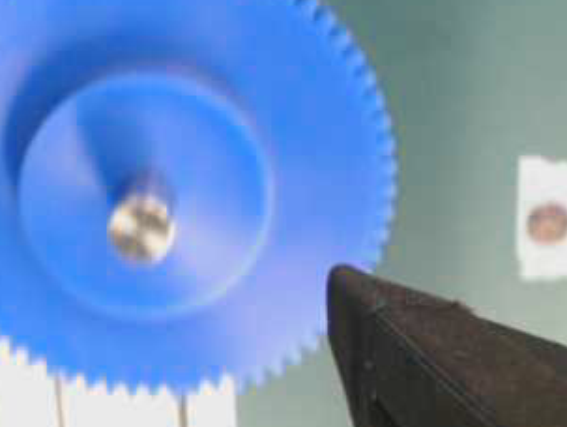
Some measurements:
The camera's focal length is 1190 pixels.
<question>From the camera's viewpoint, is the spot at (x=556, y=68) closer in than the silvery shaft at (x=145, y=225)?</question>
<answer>no</answer>
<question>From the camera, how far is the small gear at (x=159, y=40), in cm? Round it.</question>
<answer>24</answer>
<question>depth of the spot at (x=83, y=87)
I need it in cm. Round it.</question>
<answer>23</answer>
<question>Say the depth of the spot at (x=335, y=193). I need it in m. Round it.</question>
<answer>0.25</answer>
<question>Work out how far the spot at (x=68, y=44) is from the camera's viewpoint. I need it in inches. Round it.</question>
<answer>9</answer>
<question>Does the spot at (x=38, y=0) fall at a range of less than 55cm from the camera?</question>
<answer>yes</answer>
